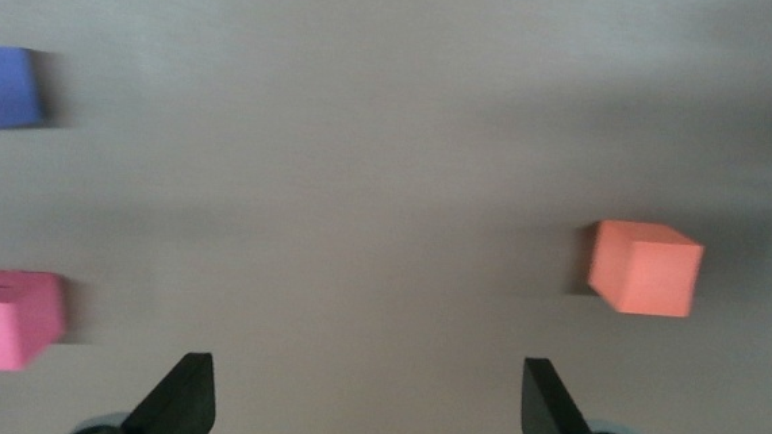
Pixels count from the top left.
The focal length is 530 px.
Query: Sharing only one half of the picture, right or left, which half would mostly show the orange block at [645, 262]?
Result: right
Query: Which way, left or right, should the view swing so the shot moves off the purple-blue block at [2, 100] and onto the orange block at [645, 262]?
Result: right
Query: To slide the purple-blue block at [2, 100] to the horizontal centre of the photo, which way should it move, left or right?
Result: right
Query: Would the pinkish-red block at [14, 307] survive a crop that discards everything to the right of the gripper?
Result: yes
